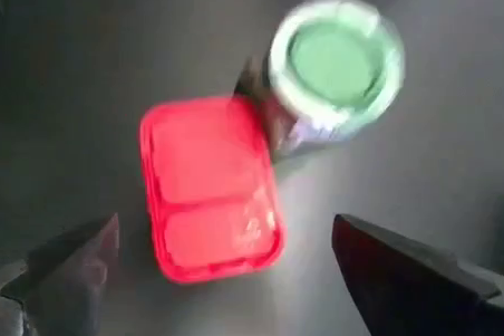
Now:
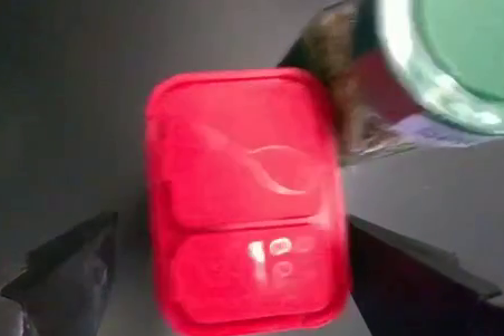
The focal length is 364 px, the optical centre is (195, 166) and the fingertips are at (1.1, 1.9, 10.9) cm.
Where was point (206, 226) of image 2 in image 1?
[184, 202]
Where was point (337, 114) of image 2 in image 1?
[265, 125]
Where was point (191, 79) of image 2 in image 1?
[165, 109]
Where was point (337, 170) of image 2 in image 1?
[268, 160]
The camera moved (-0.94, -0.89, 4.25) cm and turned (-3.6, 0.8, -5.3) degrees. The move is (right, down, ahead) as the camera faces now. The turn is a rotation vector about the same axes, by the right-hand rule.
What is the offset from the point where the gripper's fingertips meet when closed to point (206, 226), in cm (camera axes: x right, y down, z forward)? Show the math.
Same point in image 1: (184, 202)
Lens distortion: small
Corrected for the turn = (184, 202) rotated by (3.6, -0.8, 5.3) degrees = (177, 178)
Disparity in y = 178 − 226 = -48 px
Pixels from centre = 178 − 166 = 12 px
Depth = (focal length × move down − pixels from centre × move ahead) / disparity = (364 × (-0.89) − 12 × 4.25) / (-48) = (-323.96 − 51) / (-48) = -374.96 / (-48) = 7.8 cm
Right of the camera = (x − centre x) × depth / focal length = (206 − 195) × 7.8 / 364 = 0.2 cm
Down from the camera = (y − centre y) × depth / focal length = (226 − 166) × 7.8 / 364 = 1.3 cm
Offset = (right, down, depth) − fingertips = (0.2, 1.3, 7.8) − (1.1, 1.9, 10.9) = (-0.9, -0.6, -3.1) cm
Between the fingers? maybe
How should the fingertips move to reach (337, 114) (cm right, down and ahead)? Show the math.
Same point in image 1: (265, 125)
Lens distortion: small
Corrected for the turn = (265, 125) rotated by (3.6, -0.8, 5.3) degrees = (265, 108)
Disparity in x = 265 − 337 = -72 px
Pixels from centre = 265 − 195 = 70 px
Depth = (focal length × move right − pixels from centre × move ahead) / disparity = (364 × (-0.94) − 70 × 4.25) / (-72) = (-342.16 − 297.5) / (-72) = -639.66 / (-72) = 8.9 cm
Right of the camera = (x − centre x) × depth / focal length = (337 − 195) × 8.9 / 364 = 3.5 cm
Down from the camera = (y − centre y) × depth / focal length = (114 − 166) × 8.9 / 364 = -1.3 cm
Offset = (right, down, depth) − fingertips = (3.5, -1.3, 8.9) − (1.1, 1.9, 10.9) = (2.4, -3.2, -2.0) cm
Between the fingers? no
